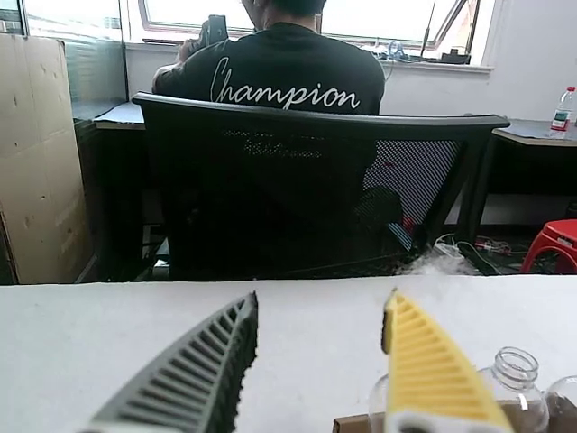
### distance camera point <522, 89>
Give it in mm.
2119 millimeters

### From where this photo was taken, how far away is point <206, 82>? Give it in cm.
76.5 centimeters

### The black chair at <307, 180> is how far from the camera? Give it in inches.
21.7 inches

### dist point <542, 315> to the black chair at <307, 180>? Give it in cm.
31.1 centimeters

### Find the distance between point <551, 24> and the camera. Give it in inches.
79.3 inches

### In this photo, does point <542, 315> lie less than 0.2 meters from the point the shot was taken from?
no

